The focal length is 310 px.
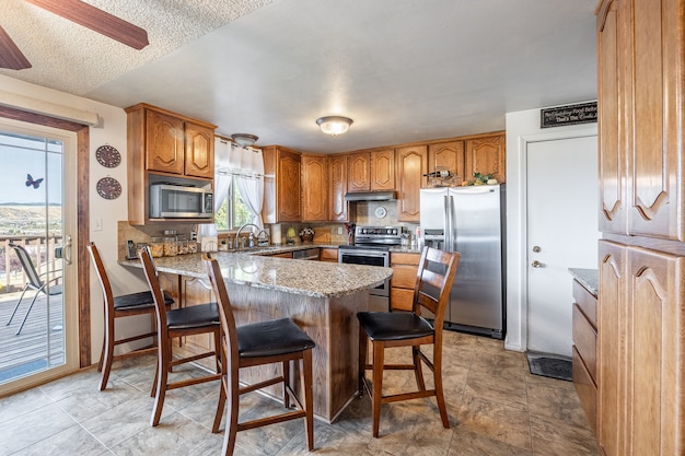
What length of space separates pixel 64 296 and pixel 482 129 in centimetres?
440

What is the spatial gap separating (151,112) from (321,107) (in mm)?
1560

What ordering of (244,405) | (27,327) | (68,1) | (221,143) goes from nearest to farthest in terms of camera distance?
1. (68,1)
2. (244,405)
3. (27,327)
4. (221,143)

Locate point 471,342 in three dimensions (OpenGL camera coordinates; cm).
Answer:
(135, -120, -323)

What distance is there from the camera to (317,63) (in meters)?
2.04

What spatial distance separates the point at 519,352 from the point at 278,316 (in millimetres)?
2401

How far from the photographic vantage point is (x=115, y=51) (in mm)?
1911

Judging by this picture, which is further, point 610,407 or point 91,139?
point 91,139

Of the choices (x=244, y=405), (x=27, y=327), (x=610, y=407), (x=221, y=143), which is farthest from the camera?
(x=221, y=143)

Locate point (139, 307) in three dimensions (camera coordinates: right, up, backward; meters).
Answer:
(-1.56, -0.61, -2.34)

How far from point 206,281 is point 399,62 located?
213cm

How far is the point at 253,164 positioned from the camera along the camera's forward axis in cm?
419

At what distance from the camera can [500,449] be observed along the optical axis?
65.5 inches

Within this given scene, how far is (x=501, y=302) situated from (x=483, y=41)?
2587 mm

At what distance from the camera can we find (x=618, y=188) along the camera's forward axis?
129 centimetres

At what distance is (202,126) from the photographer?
327 centimetres

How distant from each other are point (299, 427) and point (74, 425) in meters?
1.37

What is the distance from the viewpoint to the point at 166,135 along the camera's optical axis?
293 cm

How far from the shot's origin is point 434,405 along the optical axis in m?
2.06

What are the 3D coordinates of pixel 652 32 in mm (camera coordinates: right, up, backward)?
(969, 612, -966)

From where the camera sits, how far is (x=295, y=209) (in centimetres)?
464

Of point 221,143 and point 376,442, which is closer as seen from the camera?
point 376,442

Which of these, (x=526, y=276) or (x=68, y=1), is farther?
(x=526, y=276)
